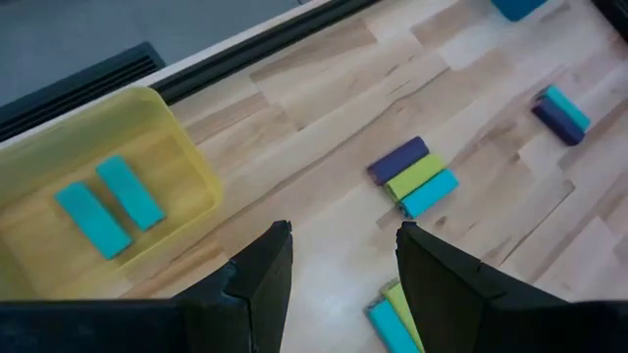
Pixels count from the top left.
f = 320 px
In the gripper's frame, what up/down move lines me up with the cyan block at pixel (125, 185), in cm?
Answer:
down by 5.1 centimetres
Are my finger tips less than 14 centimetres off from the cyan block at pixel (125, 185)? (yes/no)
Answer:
no
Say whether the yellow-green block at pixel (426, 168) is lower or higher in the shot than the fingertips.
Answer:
higher
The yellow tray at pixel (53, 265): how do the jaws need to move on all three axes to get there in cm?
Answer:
left by 24.7 centimetres, down by 11.3 centimetres, forward by 14.2 centimetres
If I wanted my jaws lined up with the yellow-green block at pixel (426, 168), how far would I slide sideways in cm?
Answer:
right by 11.6 centimetres
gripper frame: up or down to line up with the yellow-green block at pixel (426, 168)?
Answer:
down
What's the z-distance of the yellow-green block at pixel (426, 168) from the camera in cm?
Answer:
36.8 centimetres
